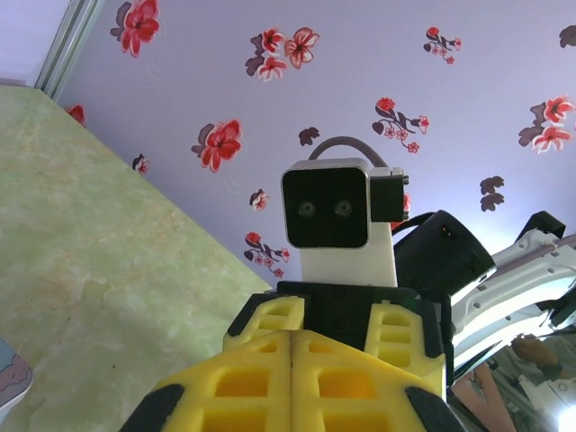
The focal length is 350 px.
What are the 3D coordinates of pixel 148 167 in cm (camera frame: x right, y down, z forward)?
(-30.0, -10.3, 76.1)

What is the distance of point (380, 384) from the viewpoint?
66mm

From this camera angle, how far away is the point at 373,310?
0.478 ft

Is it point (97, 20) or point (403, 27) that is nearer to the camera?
point (403, 27)

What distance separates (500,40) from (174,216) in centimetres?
64.3

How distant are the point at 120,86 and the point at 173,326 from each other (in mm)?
527

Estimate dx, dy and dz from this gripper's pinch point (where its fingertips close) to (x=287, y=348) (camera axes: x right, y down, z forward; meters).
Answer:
(-0.001, -0.001, -0.018)

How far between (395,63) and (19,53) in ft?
2.259

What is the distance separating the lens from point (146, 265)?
51.9 cm

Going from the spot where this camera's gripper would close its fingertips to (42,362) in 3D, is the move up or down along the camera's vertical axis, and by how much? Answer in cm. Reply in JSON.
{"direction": "down", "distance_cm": 10.9}

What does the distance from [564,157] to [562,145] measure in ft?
0.073

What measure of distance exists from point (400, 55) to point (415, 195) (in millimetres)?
253

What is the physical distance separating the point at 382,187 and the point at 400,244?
0.105m

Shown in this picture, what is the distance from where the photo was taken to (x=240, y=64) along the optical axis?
67.1 cm

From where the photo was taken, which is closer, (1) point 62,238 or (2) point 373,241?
(2) point 373,241

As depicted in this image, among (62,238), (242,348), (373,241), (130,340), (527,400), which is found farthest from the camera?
(527,400)

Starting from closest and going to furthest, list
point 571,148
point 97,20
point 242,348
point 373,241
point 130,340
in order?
point 242,348 → point 373,241 → point 130,340 → point 571,148 → point 97,20

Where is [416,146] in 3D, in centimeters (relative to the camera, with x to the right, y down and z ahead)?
(23.6, -12.8, 64.8)

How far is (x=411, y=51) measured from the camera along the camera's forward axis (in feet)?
2.000

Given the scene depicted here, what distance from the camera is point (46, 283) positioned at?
0.395 metres

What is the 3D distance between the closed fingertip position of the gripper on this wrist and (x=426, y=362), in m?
0.050

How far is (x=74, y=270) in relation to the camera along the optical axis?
43.1 cm

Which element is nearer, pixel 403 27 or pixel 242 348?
pixel 242 348

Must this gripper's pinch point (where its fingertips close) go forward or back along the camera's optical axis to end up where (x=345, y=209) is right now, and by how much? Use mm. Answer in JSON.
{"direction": "forward", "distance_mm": 75}

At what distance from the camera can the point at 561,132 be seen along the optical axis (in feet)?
1.951

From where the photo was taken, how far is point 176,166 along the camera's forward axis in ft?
2.456

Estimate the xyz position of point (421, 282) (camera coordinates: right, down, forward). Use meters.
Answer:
(0.089, 0.044, 0.235)
